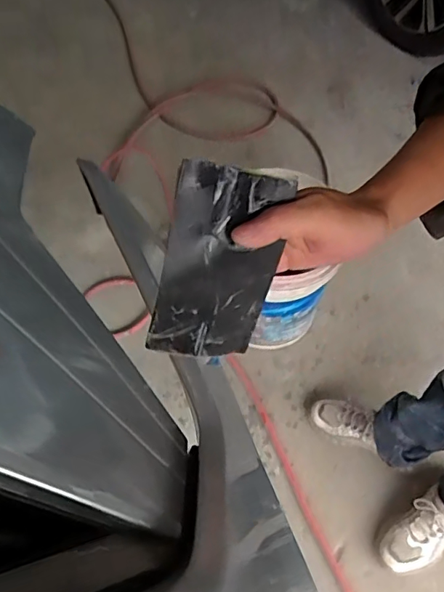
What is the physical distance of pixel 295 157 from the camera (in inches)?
66.30

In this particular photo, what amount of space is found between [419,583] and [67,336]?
3.241 feet

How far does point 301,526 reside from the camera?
1067 mm

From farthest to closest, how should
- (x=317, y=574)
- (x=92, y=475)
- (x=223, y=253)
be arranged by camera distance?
(x=317, y=574) > (x=223, y=253) > (x=92, y=475)

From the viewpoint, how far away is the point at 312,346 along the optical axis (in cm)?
126.5

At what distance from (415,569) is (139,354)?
29.72 inches

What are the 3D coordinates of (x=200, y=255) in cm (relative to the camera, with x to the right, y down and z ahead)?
(-1.4, -2.6, 32.2)

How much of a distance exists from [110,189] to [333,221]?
0.427m

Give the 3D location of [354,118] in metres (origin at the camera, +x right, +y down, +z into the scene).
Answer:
(0.457, -0.616, 1.736)

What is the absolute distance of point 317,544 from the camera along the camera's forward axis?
1.050 metres

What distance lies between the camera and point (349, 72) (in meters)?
1.764

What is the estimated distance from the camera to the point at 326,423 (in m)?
1.129

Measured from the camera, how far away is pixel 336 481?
1.103 m

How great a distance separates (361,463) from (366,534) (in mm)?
146

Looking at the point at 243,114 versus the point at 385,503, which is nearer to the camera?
the point at 385,503

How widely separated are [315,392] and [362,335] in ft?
0.656

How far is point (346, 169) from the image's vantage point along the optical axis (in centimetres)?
168.5

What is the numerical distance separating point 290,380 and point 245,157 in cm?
82.7

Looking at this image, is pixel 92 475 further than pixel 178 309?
No

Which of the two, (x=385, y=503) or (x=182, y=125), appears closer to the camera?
(x=385, y=503)

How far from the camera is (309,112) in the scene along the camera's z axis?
174.8cm

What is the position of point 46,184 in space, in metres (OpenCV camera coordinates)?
(-0.522, -0.334, 1.488)

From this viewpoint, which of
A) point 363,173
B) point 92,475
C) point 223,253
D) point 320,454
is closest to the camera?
point 92,475
